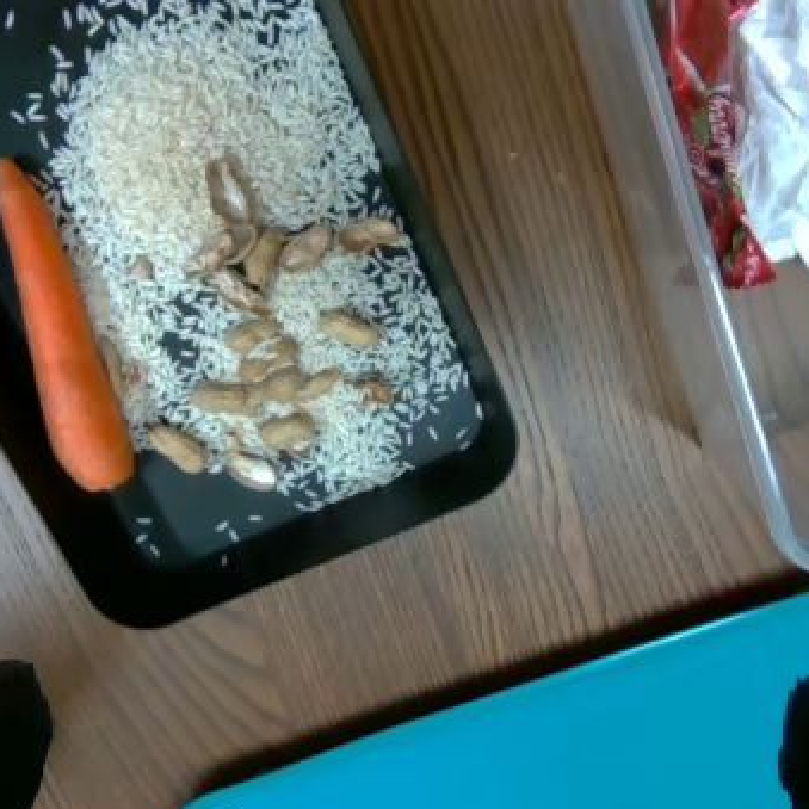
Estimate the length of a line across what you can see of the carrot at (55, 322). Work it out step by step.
Actual size: about 2.2 cm
Edges: (27, 333), (83, 313)
Size in pixels = sqrt((83 - 27)^2 + (333 - 313)^2) = 59 px
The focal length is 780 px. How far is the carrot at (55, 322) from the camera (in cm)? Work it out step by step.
Distance = focal length * actual size / size in pixels = 780 * 2.2 / 59 = 29.1 cm
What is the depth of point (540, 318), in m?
0.33
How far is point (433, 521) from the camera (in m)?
0.35
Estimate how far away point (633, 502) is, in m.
0.35
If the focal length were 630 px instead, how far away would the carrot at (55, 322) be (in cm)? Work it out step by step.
Distance = focal length * actual size / size in pixels = 630 * 2.2 / 59 = 23.5 cm
